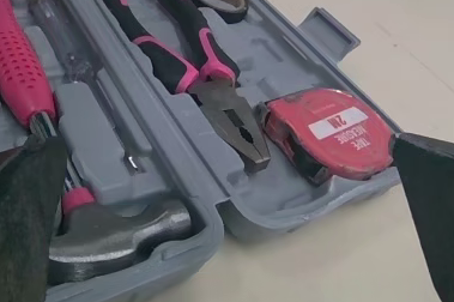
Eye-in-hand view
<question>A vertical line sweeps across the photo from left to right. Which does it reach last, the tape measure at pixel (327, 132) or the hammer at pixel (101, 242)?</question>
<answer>The tape measure.</answer>
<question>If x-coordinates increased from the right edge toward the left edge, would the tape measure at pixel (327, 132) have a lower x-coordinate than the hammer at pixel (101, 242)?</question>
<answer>Yes.</answer>
